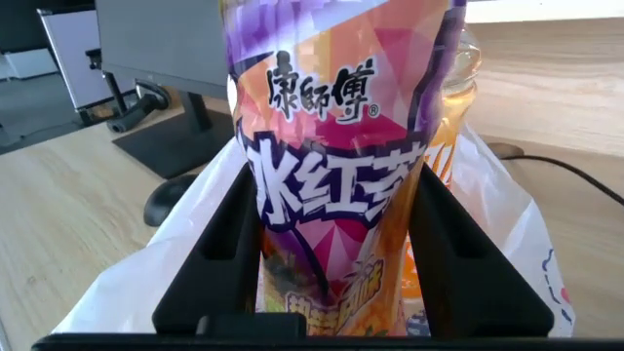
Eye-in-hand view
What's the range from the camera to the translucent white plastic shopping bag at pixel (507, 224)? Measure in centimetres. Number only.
20.9
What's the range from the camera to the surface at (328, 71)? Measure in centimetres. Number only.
6.8
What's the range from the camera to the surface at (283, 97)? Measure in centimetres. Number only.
7.3
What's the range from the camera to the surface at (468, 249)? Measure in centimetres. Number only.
8.6
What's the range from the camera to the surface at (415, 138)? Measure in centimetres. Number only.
8.2
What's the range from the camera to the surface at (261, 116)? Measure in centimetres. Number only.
7.8
